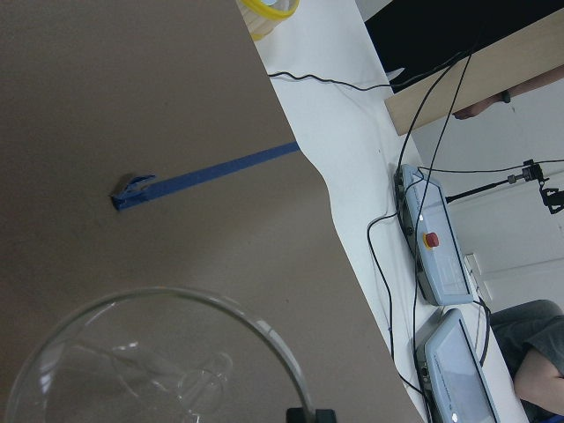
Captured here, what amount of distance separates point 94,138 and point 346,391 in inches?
11.24

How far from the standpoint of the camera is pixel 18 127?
0.714 feet

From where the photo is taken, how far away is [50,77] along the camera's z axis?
0.786 feet

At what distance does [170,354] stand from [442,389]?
22.75 inches

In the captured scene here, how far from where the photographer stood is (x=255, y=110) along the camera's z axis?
377mm

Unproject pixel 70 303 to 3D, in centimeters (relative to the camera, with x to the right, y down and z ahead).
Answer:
(-10.9, 4.7, 21.1)

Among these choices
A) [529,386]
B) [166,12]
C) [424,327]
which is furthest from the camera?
[529,386]

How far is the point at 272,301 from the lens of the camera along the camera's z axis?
0.321m

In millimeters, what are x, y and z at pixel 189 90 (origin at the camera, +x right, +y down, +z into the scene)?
(-73, -96, 321)

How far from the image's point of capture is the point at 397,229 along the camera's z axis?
0.794m

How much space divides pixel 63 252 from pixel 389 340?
1.811 ft

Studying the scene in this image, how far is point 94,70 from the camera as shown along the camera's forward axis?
263 mm

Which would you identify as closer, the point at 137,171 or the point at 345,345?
the point at 137,171

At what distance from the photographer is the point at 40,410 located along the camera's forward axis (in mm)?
186

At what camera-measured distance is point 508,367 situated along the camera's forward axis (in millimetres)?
1169

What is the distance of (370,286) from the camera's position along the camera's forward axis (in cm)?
65.8

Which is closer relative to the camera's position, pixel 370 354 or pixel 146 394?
pixel 146 394

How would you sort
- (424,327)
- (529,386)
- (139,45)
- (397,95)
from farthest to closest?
1. (529,386)
2. (397,95)
3. (424,327)
4. (139,45)

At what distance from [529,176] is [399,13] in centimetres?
56.4

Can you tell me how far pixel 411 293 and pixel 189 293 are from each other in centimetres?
59.0

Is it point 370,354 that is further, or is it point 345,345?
point 370,354

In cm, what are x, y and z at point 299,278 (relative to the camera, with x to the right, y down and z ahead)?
(1.5, 5.7, 35.4)

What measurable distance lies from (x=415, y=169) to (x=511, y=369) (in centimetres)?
70.4
